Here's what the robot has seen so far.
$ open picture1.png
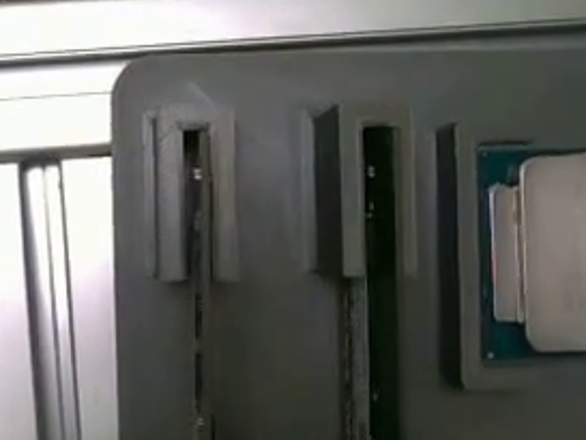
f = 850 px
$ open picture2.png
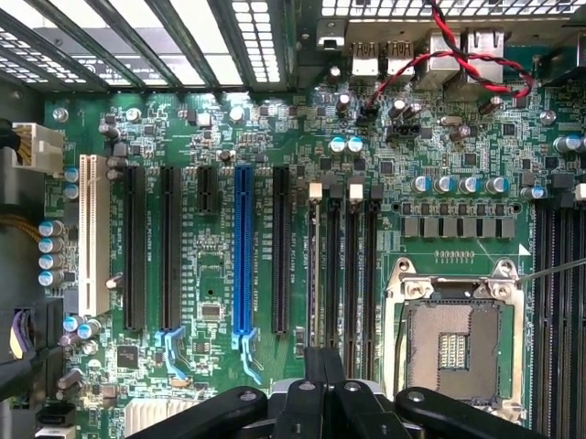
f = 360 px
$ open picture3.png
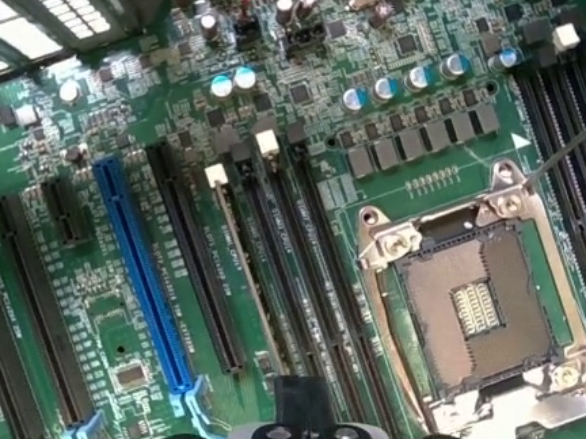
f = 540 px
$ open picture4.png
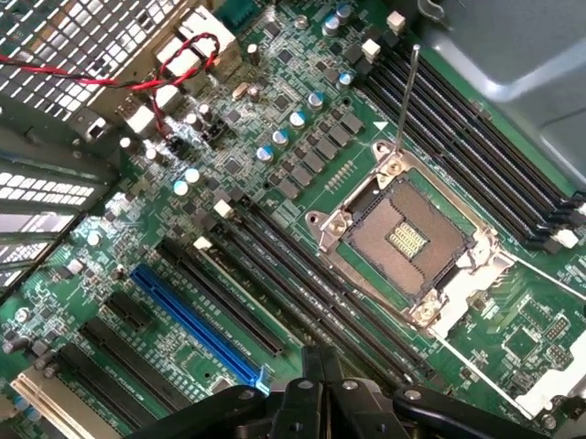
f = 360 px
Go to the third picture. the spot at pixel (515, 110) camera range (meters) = 0.212
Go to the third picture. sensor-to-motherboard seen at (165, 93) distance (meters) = 0.200
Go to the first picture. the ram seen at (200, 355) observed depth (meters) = 0.180
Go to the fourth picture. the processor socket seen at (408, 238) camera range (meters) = 0.207
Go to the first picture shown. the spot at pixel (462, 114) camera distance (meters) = 0.199
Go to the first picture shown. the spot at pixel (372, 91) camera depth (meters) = 0.196
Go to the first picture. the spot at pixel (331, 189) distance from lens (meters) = 0.181
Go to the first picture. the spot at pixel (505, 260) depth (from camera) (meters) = 0.189
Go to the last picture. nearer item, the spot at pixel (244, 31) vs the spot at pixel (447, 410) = spot at pixel (447, 410)
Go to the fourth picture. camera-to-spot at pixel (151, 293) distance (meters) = 0.194
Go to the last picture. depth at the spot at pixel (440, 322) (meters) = 0.197
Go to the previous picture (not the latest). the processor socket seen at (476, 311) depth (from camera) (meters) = 0.215
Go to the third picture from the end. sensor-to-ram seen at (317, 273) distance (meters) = 0.199
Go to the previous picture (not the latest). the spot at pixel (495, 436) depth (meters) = 0.207
